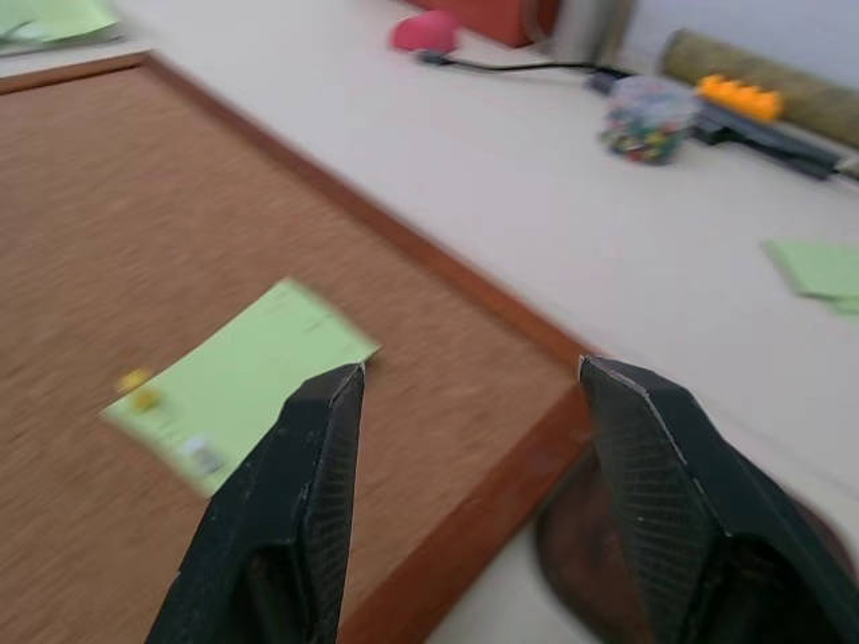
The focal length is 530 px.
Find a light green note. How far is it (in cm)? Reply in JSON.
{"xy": [224, 392], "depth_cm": 18.7}
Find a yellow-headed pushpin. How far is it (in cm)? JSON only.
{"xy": [144, 396], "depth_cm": 18.2}
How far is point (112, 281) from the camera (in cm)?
21.7
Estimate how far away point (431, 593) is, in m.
0.150
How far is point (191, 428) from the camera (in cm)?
17.6
